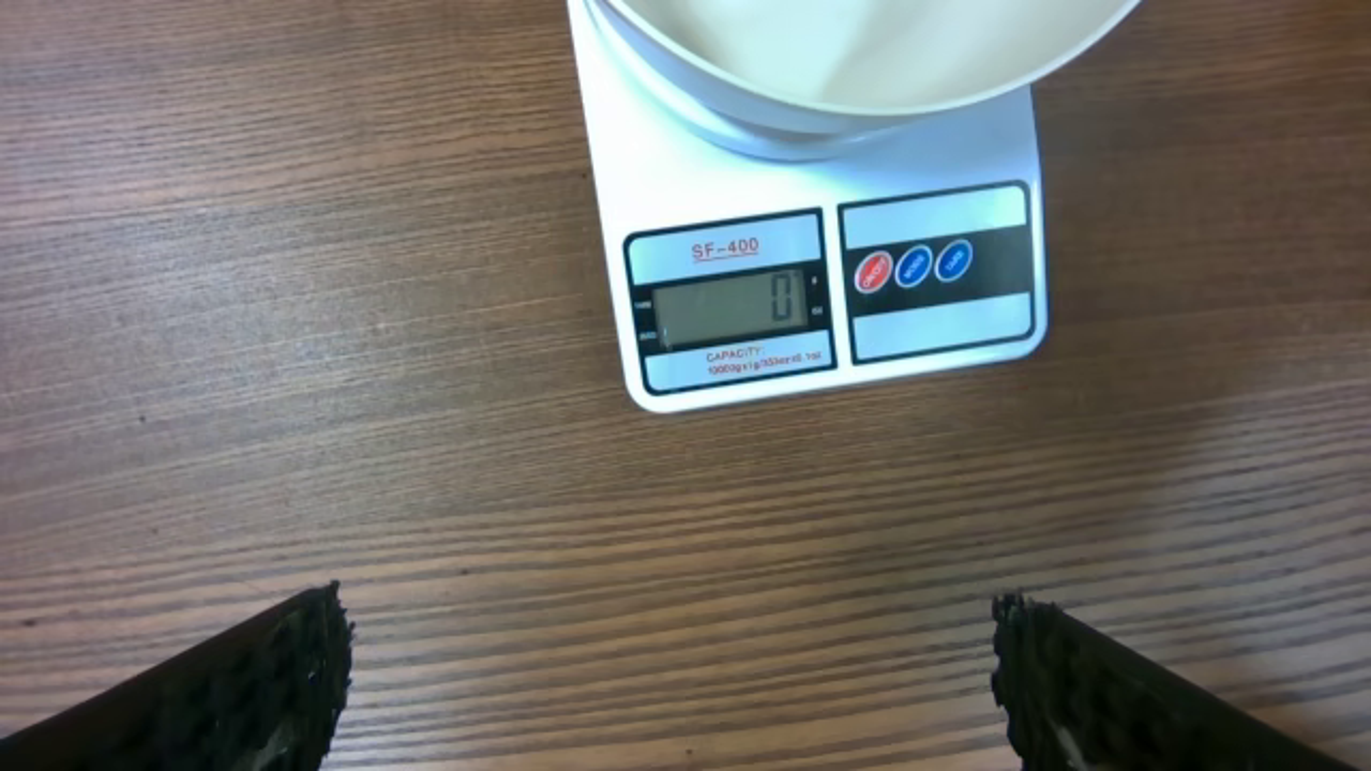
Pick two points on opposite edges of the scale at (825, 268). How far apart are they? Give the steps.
Real size ≈ 15.0 cm
Edge pixels: (601, 209), (1035, 144)
Size in the image = √((1035 - 601)² + (209 - 144)²) = 439 px
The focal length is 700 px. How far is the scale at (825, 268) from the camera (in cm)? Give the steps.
Depth = focal length · real size / size in the image = 700 · 15.0 / 439 = 23.9 cm
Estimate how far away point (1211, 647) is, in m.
0.277
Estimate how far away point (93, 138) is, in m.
0.239
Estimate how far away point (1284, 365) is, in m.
0.271
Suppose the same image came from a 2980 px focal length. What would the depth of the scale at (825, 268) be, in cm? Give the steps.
Depth = focal length · real size / size in the image = 2980 · 15.0 / 439 = 101.8 cm
